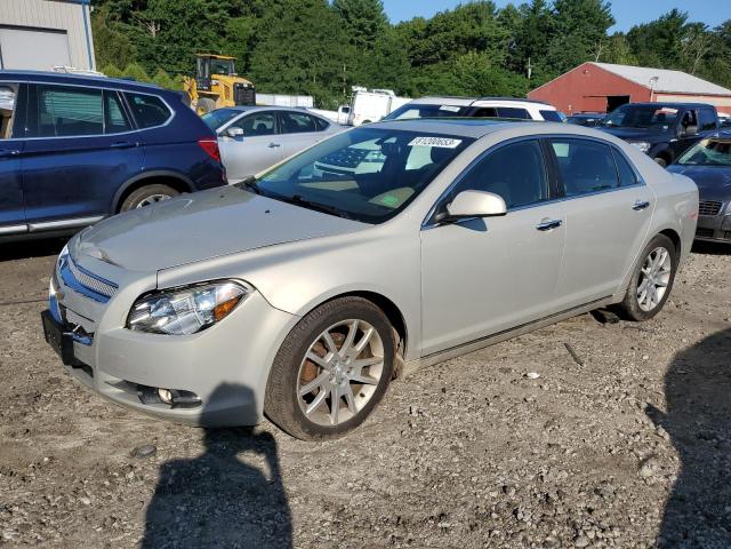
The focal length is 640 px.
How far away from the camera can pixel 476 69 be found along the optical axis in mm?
61344

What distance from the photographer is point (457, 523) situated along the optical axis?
273 centimetres

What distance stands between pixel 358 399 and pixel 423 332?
1.70 ft

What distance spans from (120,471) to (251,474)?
600 millimetres

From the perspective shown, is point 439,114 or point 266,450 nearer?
point 266,450

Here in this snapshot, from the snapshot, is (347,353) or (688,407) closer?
(347,353)

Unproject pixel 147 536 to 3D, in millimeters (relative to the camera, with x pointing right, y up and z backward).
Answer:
(-865, -1042, -2547)

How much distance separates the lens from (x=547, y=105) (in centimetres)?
1218

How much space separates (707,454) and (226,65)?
31.0 m

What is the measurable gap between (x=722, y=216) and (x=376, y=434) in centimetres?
612

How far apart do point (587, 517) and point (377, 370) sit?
1.21 metres

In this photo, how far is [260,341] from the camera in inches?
113

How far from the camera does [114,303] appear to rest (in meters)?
2.83

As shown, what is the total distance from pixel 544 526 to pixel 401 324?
1.22 m

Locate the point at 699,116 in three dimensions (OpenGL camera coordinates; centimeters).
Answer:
(725, 343, -1390)

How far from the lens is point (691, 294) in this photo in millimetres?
6176

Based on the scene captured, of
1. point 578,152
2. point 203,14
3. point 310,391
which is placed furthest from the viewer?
point 203,14

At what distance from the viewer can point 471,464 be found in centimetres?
316

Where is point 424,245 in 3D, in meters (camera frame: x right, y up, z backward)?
(0.31, 0.16, -3.42)

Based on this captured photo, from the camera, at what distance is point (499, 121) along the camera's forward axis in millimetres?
4398

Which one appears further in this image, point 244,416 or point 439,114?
point 439,114

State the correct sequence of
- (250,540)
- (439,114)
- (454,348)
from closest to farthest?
(250,540) → (454,348) → (439,114)

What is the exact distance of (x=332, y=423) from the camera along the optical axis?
10.6 ft
